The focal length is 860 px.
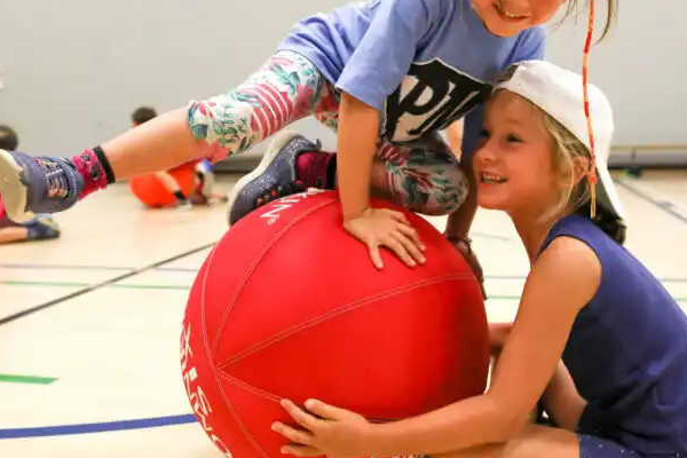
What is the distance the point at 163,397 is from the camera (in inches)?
87.7

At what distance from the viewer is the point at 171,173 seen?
6549 mm

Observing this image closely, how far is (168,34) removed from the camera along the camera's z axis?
8935mm

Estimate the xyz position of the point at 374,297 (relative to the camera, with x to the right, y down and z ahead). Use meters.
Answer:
(0.05, 0.12, 1.49)

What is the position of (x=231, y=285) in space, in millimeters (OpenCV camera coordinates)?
(-202, 102, 1555)

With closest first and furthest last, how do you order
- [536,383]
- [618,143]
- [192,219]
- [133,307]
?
[536,383] → [133,307] → [192,219] → [618,143]

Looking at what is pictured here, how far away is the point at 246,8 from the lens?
8.74m

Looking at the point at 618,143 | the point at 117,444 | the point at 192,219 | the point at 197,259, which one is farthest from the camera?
the point at 618,143

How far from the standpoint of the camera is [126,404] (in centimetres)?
217

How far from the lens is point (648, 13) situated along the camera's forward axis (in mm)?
8089

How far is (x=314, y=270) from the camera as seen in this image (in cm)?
151

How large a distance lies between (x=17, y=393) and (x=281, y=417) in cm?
109

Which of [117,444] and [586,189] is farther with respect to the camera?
[117,444]

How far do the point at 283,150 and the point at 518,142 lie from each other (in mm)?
691

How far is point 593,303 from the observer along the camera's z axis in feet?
4.72

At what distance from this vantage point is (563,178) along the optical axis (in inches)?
60.5

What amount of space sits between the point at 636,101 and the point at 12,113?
6.63 meters

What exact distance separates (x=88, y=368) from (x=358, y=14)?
1.26m

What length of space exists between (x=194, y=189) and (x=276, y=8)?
281 cm

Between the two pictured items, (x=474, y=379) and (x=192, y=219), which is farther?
(x=192, y=219)

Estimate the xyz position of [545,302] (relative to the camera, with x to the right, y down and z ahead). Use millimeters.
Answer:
(325, 118, 1396)

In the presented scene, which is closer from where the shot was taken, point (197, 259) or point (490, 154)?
point (490, 154)

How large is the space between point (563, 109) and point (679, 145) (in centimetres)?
721
